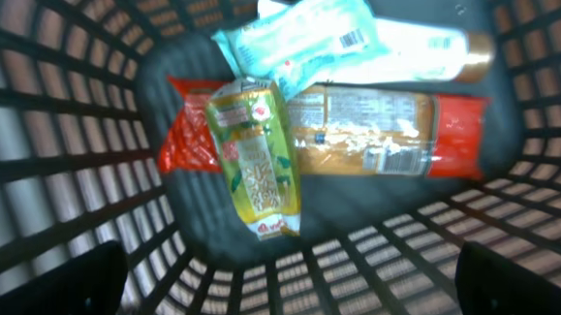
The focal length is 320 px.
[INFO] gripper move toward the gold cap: 0.18 meters right / 0.03 meters up / 0.22 meters forward
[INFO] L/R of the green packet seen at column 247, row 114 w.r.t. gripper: left
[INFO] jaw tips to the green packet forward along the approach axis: 0.15 meters
